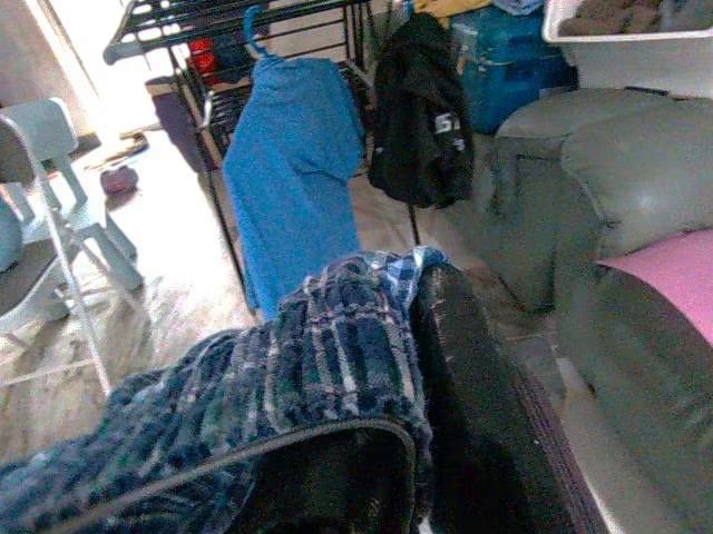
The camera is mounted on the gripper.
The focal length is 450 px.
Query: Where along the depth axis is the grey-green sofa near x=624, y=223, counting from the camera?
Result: About 70.2cm from the camera.
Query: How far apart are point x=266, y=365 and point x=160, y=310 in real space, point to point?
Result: ~150.6cm
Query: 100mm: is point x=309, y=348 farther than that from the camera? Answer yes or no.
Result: No.
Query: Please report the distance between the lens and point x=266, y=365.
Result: 6.8cm.
